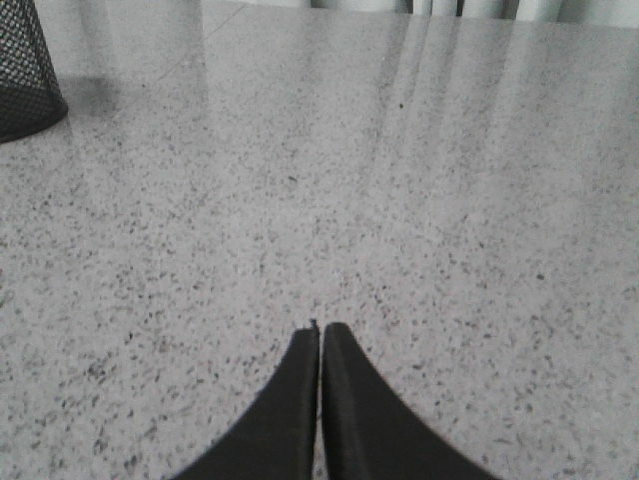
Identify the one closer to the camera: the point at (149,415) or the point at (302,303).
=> The point at (149,415) is the nearer one.
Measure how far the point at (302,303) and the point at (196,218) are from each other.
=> Approximately 7.3 cm.
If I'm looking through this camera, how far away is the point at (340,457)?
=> Maybe 7.0 cm.
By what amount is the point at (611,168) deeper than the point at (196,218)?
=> 4.6 cm, approximately.
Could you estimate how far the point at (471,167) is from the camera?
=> 26.9 cm or so.
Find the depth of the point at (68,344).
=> Approximately 16.6 cm.
